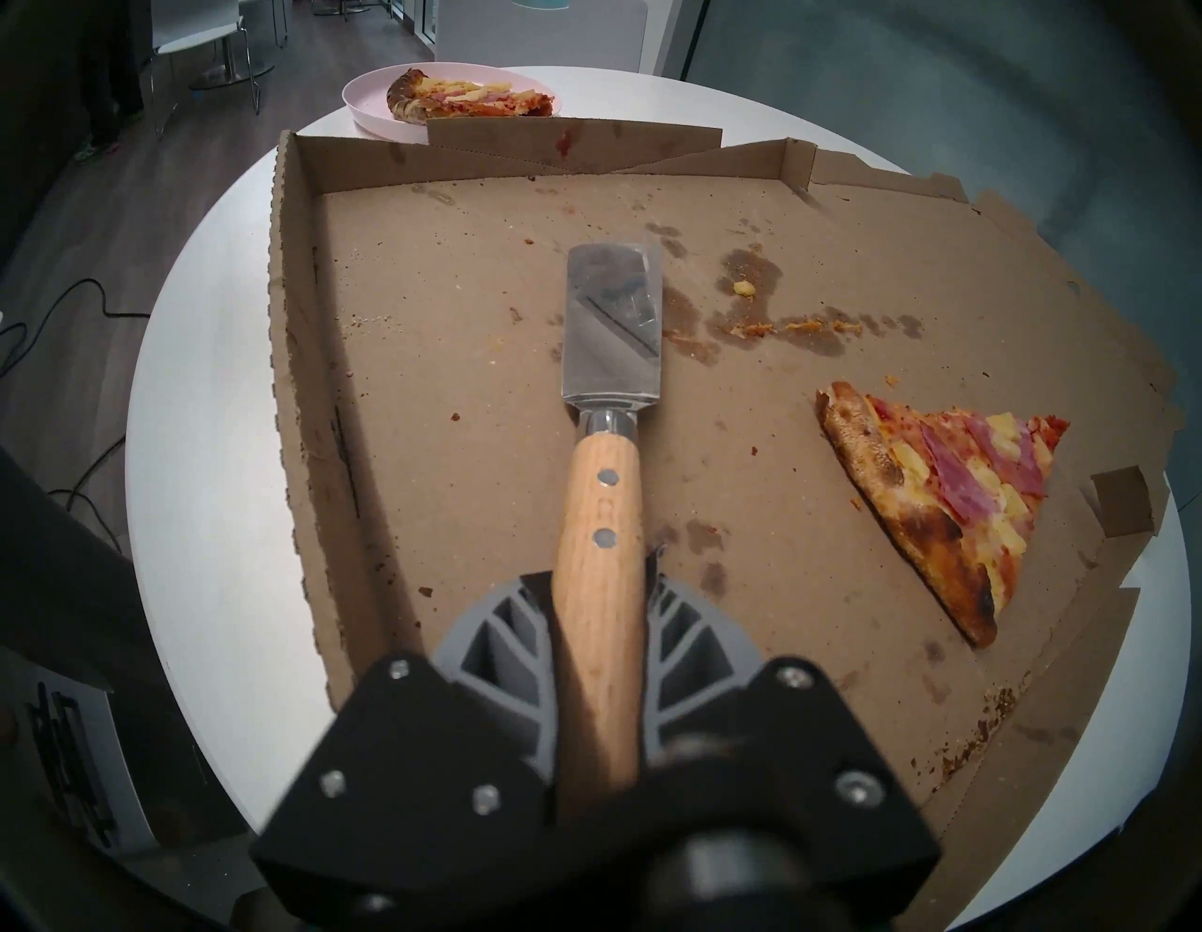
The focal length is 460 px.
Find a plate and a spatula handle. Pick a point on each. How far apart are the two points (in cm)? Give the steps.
Plate: pixel (365, 95), depth ≈ 35.3 cm
Spatula handle: pixel (598, 584), depth ≈ 9.9 cm
Gap across the image ≈ 40.8 cm
Depth gap = 35.3 − 9.9 = 25.4 cm
Distance = √(gap across the image² + depth gap²) = √(40.8² + 25.4²) = 48.1 cm
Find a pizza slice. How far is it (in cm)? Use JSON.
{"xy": [953, 480], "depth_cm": 20.2}
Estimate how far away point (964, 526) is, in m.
0.185
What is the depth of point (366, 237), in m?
0.242
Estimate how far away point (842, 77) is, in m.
0.720
